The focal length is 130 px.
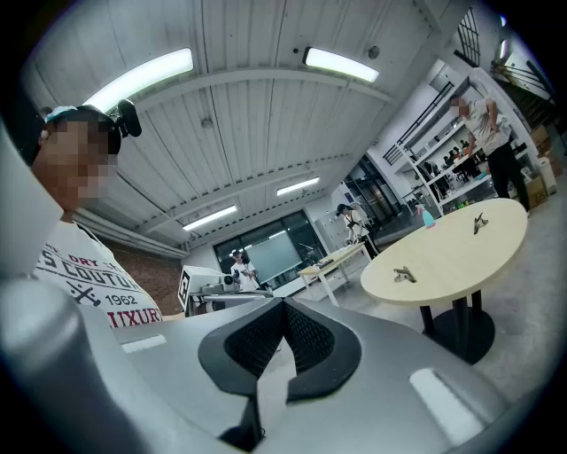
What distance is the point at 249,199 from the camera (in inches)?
130.23

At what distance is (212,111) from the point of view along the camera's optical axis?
113.2 centimetres

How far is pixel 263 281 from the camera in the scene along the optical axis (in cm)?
393.5

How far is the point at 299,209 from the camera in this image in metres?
4.64

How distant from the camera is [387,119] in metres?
2.01

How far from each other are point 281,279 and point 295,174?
10.070ft

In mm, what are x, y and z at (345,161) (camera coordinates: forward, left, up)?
(3262, -1676, 1764)

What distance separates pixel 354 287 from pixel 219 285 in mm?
2759

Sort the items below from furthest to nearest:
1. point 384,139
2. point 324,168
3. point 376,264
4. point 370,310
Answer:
point 384,139 → point 324,168 → point 370,310 → point 376,264

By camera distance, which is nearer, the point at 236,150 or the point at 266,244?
the point at 236,150

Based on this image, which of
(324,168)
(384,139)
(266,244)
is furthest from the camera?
(384,139)

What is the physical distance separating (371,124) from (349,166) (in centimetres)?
134.2

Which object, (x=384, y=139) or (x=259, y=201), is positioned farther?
(x=384, y=139)

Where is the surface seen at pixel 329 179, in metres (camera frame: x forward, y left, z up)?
(4.186, -1.480, 1.556)

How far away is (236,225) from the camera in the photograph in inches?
160.98

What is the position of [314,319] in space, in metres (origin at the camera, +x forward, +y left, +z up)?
(0.069, -0.018, -0.056)

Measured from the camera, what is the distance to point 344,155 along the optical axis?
3290 mm

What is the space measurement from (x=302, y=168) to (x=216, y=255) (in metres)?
3.60

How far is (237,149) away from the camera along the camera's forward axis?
184.9 centimetres

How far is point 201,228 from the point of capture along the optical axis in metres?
3.38

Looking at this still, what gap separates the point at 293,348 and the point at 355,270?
379.6 centimetres

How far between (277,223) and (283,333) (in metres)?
4.42

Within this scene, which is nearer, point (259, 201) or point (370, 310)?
point (370, 310)
